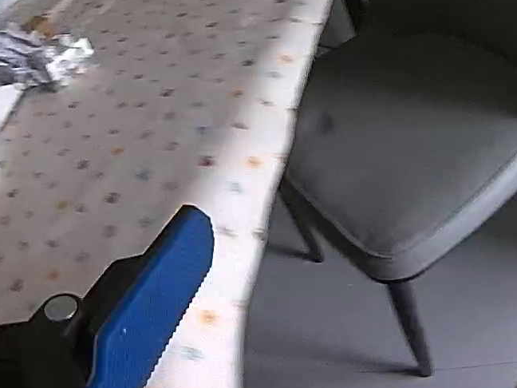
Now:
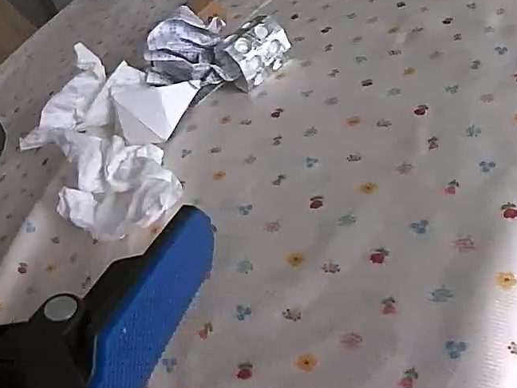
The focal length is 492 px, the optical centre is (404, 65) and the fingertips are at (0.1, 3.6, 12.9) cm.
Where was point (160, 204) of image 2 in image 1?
out of view
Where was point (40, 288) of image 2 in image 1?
out of view
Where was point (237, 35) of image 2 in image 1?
[49, 44]
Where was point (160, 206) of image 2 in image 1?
out of view
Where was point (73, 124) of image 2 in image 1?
out of view
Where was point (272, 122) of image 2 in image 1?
[68, 112]
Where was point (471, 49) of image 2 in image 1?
[220, 45]
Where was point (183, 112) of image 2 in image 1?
[10, 109]
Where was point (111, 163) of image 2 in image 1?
out of view
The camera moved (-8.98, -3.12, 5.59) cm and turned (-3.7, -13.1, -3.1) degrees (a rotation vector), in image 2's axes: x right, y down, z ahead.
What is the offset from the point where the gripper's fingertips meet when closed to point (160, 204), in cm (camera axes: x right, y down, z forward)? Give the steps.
In image 1: out of view, so can't triangulate
Depth by eye ≈ 22.7 cm
Right of the camera ≈ -12.8 cm
Down from the camera ≈ 7.3 cm
Offset = (right, down, depth) - fingertips = (-12.8, 7.3, 22.7) - (0.1, 3.6, 12.9) = (-12.9, 3.7, 9.8) cm
Between the fingers? no
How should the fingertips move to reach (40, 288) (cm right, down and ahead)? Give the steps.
In image 1: out of view, so can't triangulate
Depth by eye ≈ 20.1 cm
Right of the camera ≈ -20.9 cm
Down from the camera ≈ 12.8 cm
Offset = (right, down, depth) - fingertips = (-20.9, 12.8, 20.1) - (0.1, 3.6, 12.9) = (-21.0, 9.2, 7.2) cm
Between the fingers? no
